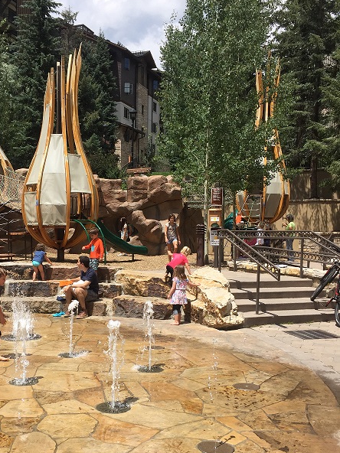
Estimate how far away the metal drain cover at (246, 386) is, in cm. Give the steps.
Opposite edges: (233, 385), (259, 387)
True size ≈ 32.3 cm
Apparent size = sqrt((259 - 233)^2 + (387 - 385)^2) = 26 px
Focal length ≈ 500 px
Distance = focal length * true size / apparent size = 500 * 32.3 / 26 = 621.2 cm
